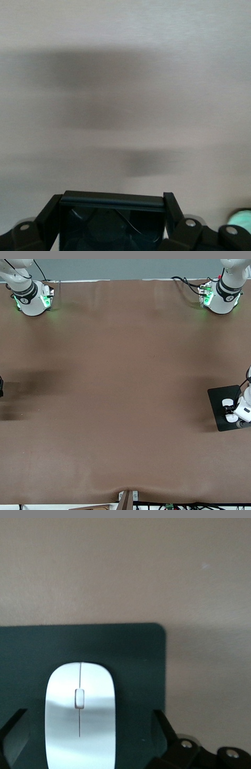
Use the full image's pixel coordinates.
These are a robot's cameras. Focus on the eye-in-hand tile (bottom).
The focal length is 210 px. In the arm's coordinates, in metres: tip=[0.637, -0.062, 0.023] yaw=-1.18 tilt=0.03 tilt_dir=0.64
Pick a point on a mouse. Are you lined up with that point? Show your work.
Mouse: at (80, 715)
Going straight down, the gripper lands at: (90, 720)
Offset right in the image ≈ -0.008 m
Offset up in the image ≈ 0.004 m
Image right, in the arm's axes = (cos(yaw), sin(yaw)) = (cos(-1.18), sin(-1.18)) = (0.381, -0.925)
Image up, in the arm's axes = (-sin(yaw), cos(yaw)) = (0.925, 0.381)
Move = offset right * image right + offset up * image up = -0.008 * (0.381, -0.925) + 0.004 * (0.925, 0.381) = (0.001, 0.009) m
Target = tip + move = (0.637, -0.062) + (0.001, 0.009) = (0.638, -0.053) m
Distance to move = sqrt(0.001^2 + 0.009^2) = 0.009 m
Lined up (within 0.02 m)? 0.009 < 0.02, so yes
